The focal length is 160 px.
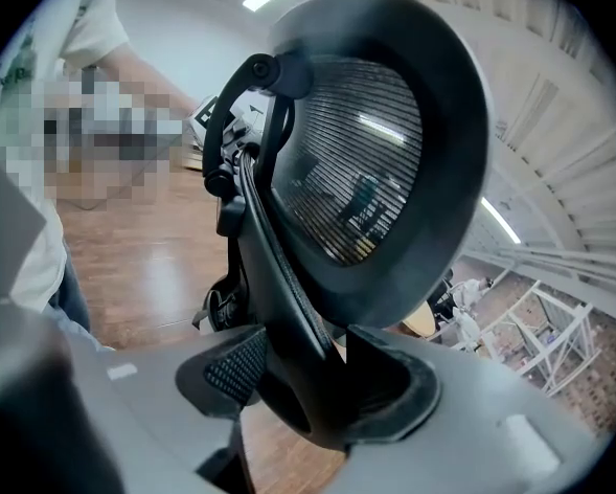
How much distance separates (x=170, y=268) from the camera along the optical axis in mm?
927

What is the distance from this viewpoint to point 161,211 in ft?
3.766

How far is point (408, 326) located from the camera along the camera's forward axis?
35.52 inches

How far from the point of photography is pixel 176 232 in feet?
3.702

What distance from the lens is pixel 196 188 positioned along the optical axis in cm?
164.7

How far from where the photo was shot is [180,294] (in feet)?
2.843

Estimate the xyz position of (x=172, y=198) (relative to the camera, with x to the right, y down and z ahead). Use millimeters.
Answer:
(-1429, -513, 1322)

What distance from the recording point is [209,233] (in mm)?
1355

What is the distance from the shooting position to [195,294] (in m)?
0.933

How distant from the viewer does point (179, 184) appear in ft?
4.965
